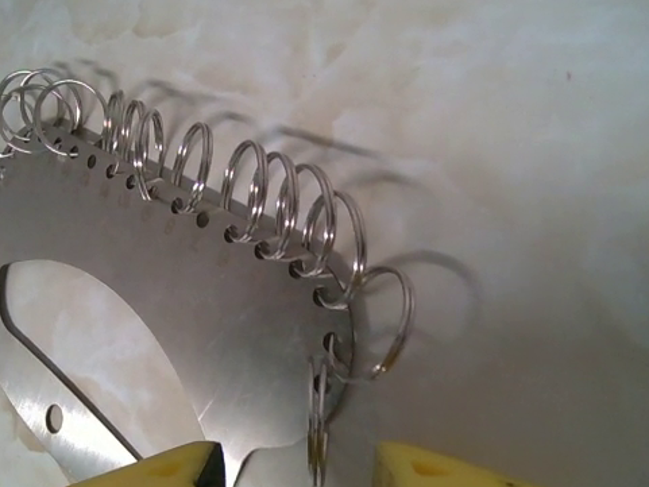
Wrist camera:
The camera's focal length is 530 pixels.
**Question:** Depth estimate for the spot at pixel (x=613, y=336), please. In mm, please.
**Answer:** 83 mm

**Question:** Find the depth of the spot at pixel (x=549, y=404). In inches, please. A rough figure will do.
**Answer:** 3 in

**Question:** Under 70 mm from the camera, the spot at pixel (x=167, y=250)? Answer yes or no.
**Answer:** No

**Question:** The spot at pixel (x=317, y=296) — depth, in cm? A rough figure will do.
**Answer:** 11 cm

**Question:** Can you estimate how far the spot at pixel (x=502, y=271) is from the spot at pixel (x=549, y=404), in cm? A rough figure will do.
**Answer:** 2 cm

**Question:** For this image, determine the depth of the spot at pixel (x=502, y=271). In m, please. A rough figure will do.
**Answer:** 0.09 m

